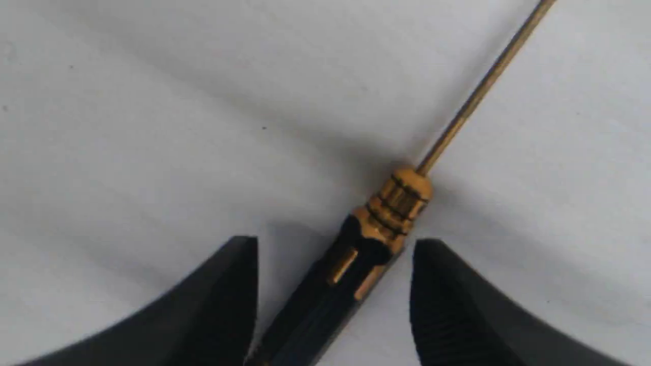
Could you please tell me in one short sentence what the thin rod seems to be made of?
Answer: The thin rod seems to be made of metal.
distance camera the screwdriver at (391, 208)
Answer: The depth is 4.9 inches.
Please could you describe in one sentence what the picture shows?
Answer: A slender tool with a dark handle, a ringed golden-brown collar and a thin shaft lies diagonally on a pale grey-white surface, with two blurry black gripper fingers at the bottom of the view.
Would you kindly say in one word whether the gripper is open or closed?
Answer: Open
